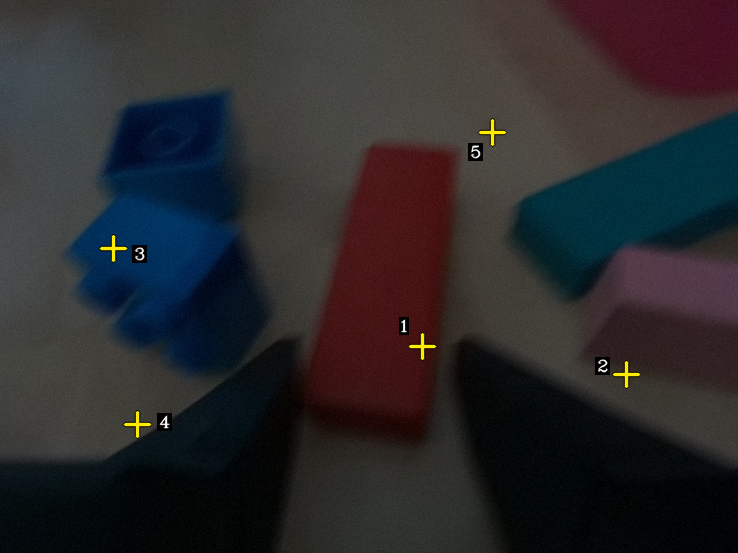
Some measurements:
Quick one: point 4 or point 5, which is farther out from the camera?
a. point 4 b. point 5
b
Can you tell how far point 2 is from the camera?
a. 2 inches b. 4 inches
b
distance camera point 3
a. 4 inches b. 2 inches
a
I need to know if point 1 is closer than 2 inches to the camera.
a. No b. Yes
a
